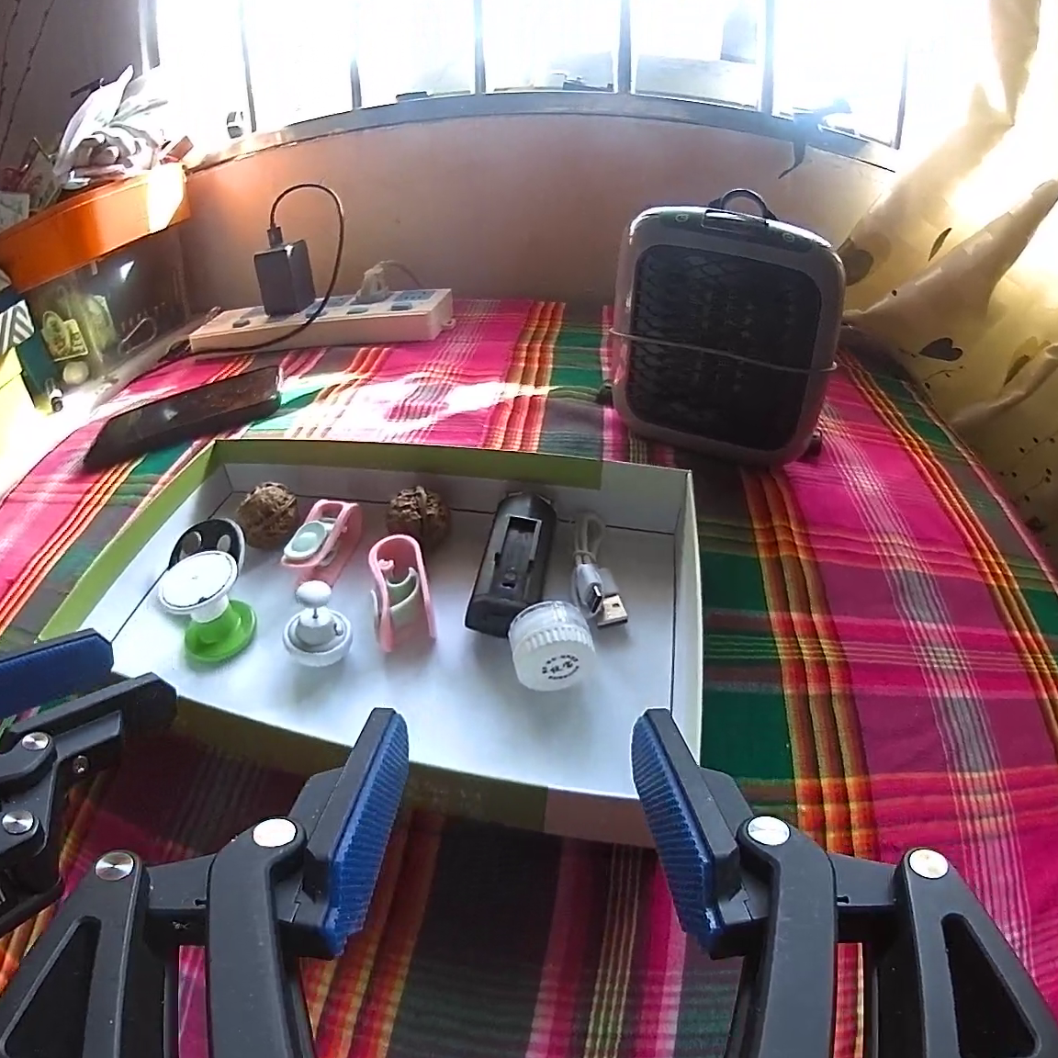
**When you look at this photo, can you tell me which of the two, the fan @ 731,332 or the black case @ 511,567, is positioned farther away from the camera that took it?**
The fan is more distant.

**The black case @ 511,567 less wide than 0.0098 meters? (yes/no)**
No.

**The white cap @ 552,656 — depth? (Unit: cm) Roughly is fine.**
18 centimeters, roughly.

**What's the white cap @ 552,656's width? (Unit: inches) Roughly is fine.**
Close to 1 inch.

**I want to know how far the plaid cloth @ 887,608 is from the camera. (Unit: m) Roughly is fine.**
Roughly 0.22 meters.

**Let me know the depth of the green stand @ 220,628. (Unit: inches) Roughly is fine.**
It's 8 inches away.

